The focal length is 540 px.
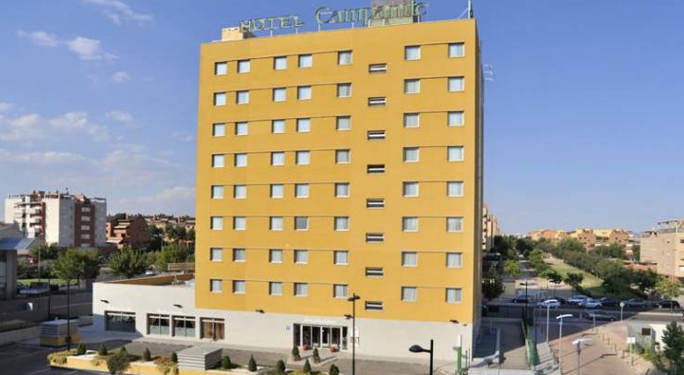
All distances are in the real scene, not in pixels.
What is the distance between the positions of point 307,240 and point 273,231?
11.1 feet

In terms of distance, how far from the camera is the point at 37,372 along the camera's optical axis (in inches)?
1490

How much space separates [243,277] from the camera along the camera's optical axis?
47.9 meters

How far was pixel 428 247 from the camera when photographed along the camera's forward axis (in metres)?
43.2

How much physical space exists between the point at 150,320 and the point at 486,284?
4899 centimetres

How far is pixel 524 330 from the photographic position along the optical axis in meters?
51.3

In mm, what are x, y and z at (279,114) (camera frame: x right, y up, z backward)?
(-5547, 6407, -47517)

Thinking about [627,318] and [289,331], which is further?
[627,318]

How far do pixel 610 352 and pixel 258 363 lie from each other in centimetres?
3150

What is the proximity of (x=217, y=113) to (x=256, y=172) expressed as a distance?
6932 millimetres

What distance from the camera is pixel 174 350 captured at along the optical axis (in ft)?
146

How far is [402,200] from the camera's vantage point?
43938 mm

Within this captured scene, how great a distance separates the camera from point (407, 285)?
43447 mm

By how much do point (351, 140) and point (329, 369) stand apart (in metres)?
18.4

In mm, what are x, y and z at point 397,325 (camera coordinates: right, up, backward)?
(4454, -11095, -43185)

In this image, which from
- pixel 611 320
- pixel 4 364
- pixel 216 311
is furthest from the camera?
pixel 611 320

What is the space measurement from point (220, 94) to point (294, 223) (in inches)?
557

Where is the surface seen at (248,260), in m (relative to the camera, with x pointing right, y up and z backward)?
(-8.30, -6.53, -47.81)

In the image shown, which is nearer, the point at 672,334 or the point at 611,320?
the point at 672,334

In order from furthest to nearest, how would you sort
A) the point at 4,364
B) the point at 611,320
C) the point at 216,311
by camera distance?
the point at 611,320, the point at 216,311, the point at 4,364

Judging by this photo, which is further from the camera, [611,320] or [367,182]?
[611,320]

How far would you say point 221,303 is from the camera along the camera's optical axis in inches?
1905

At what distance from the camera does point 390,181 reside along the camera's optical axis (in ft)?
145
